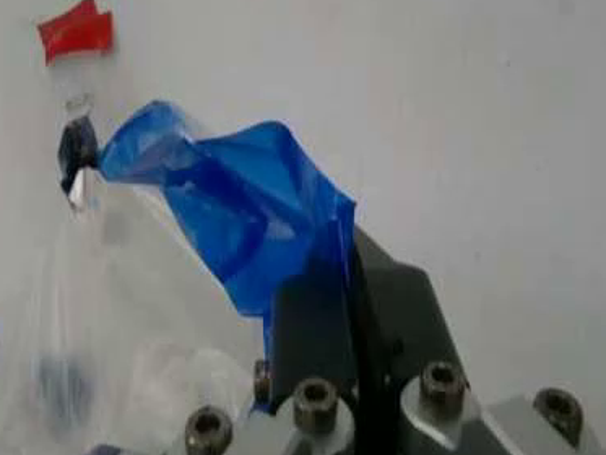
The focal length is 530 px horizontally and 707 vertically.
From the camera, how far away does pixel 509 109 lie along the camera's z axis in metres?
0.408

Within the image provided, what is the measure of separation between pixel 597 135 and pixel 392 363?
373mm

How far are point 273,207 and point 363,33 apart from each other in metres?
0.296

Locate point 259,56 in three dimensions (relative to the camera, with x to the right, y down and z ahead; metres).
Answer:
(-0.035, -0.102, 0.422)

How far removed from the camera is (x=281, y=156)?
14.3cm

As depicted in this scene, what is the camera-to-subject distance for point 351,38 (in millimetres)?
412

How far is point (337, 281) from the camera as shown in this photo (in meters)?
0.125

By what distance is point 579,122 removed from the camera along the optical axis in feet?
1.324

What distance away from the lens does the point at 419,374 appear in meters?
0.097

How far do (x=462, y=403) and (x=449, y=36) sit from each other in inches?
13.77

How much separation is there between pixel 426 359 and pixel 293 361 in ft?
0.082

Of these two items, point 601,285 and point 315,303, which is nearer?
point 315,303

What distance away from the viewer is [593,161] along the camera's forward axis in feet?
1.334

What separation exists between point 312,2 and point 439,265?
0.608ft

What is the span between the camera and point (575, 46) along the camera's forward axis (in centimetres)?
39.6

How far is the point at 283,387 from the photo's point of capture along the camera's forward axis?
9.6cm

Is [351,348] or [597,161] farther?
[597,161]

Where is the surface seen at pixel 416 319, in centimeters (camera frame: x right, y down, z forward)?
(2.3, 1.4, 10.9)

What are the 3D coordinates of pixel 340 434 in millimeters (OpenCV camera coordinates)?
(6, 25, 86)

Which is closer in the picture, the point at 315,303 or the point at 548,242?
the point at 315,303

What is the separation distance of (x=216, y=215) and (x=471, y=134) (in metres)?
0.312
